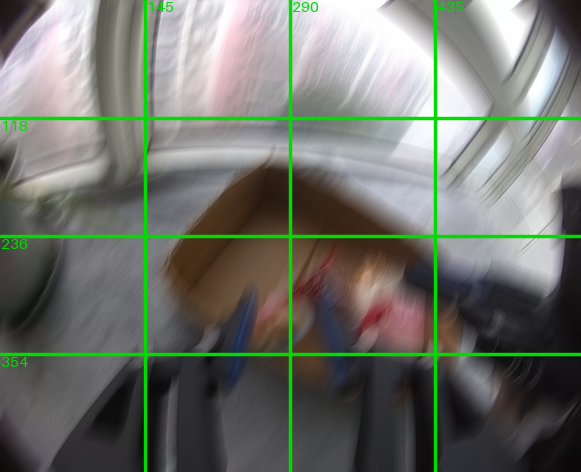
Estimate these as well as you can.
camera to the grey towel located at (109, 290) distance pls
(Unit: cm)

15.3 cm

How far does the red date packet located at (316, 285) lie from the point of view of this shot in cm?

18.7 cm

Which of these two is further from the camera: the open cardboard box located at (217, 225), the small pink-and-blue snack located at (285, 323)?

the open cardboard box

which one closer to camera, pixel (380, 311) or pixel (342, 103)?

pixel (380, 311)

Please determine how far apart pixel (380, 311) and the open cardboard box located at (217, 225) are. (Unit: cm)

15.9 cm

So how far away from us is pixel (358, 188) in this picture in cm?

35.6 cm

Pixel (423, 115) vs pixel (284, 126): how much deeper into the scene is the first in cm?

5.7 cm

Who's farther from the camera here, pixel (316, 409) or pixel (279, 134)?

pixel (279, 134)

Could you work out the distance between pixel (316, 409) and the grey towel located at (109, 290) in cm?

21.4 cm

